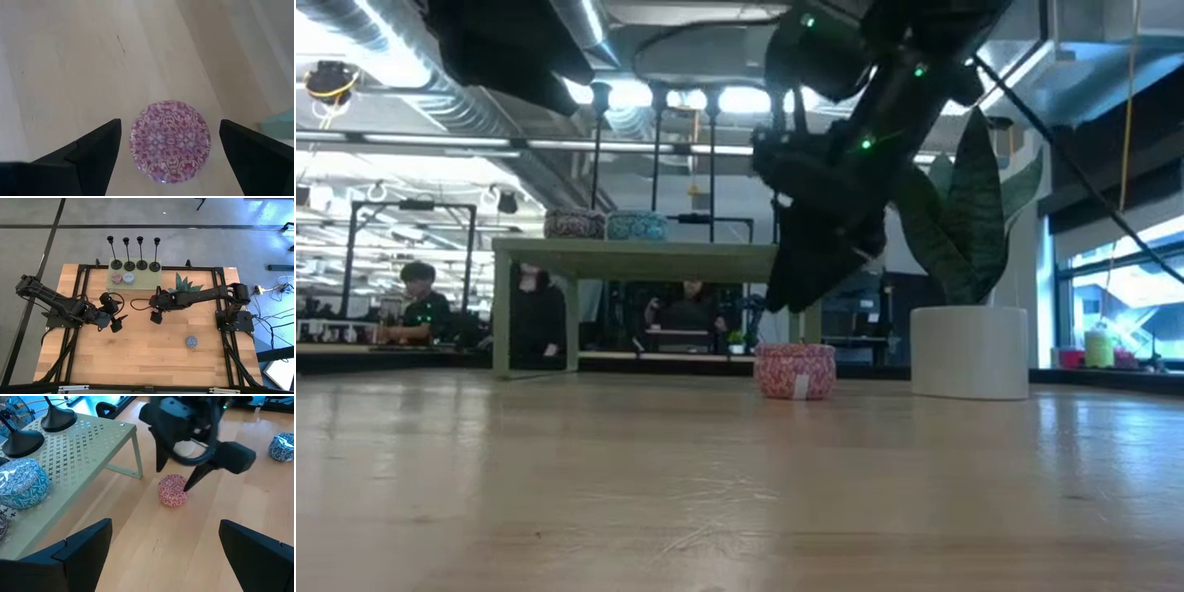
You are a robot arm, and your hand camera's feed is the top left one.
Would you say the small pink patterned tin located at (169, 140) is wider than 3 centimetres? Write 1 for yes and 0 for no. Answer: 1
